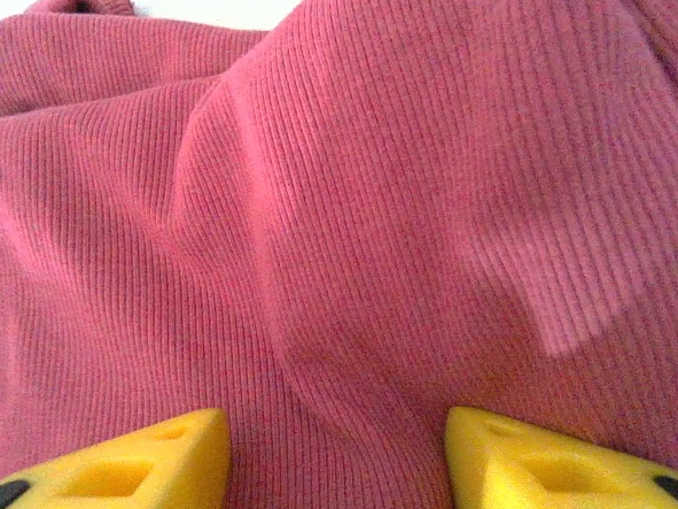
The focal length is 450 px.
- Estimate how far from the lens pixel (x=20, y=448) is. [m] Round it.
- 0.11 m.
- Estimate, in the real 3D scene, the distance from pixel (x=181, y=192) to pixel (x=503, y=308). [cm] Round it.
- 7 cm.
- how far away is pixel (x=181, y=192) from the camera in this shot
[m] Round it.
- 0.11 m.
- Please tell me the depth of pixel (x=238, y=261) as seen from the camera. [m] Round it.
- 0.10 m.
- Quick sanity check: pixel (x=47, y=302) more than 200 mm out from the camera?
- No.
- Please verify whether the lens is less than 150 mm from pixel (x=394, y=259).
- Yes.
